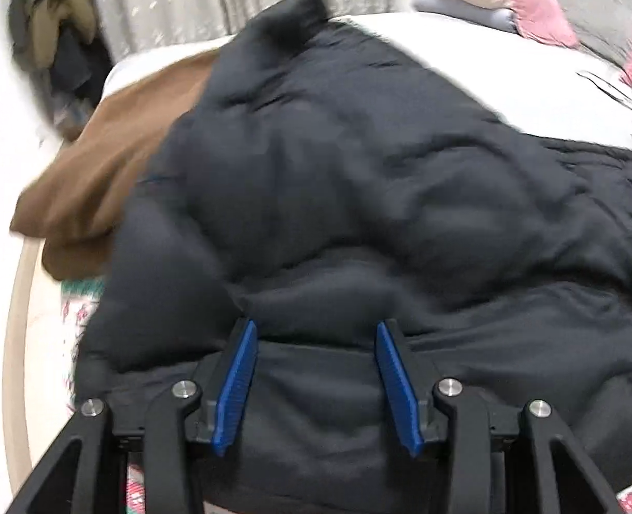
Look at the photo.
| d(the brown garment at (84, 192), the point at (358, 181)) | 0.18 m |
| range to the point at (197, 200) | 0.11 m |
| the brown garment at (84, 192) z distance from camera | 0.17 m |
